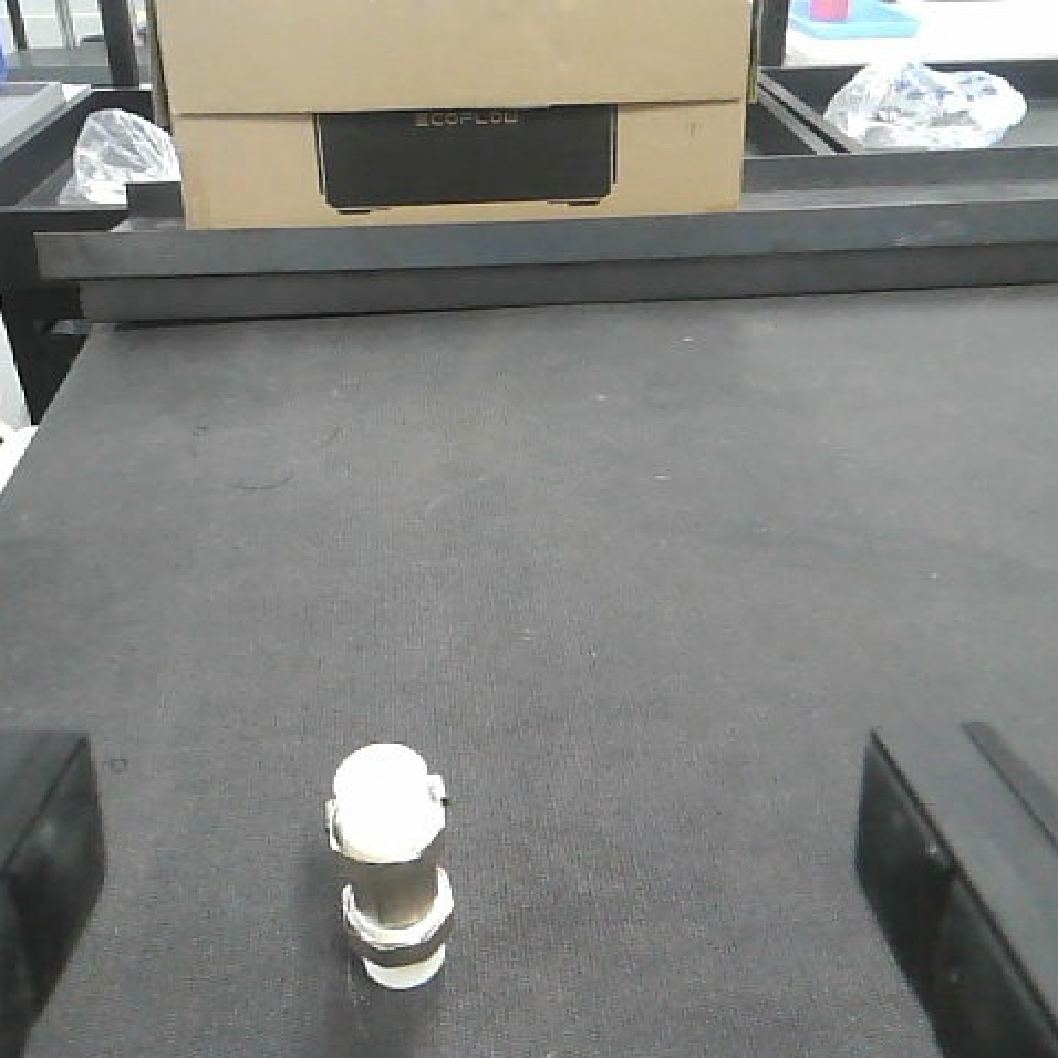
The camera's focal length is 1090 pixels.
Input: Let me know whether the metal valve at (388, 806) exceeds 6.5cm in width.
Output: No
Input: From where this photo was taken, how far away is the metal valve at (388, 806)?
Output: In camera coordinates, the metal valve at (388, 806) has a depth of 367mm.
